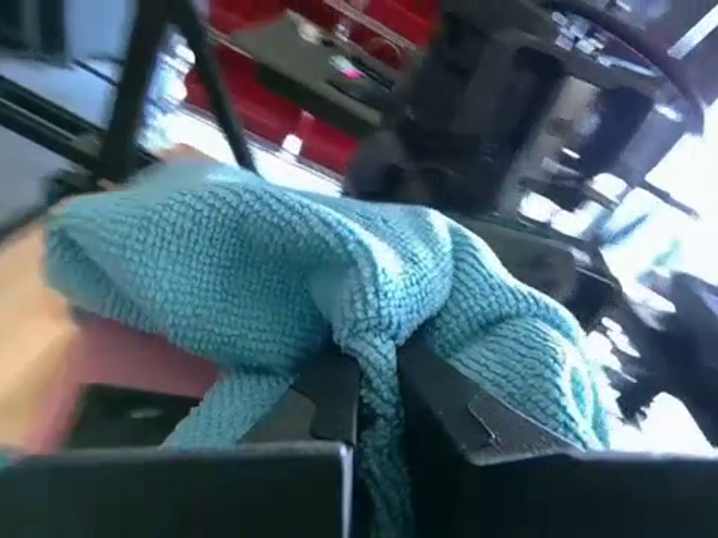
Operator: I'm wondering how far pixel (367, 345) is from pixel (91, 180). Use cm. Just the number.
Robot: 57.1
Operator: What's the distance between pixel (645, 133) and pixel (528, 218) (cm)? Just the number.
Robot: 4.7
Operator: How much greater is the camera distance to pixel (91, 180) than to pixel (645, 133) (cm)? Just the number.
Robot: 38.0
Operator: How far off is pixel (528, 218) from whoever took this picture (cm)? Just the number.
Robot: 17.8
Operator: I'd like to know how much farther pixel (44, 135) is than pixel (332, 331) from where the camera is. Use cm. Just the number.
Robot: 45.5
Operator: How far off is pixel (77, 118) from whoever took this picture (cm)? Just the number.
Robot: 58.0
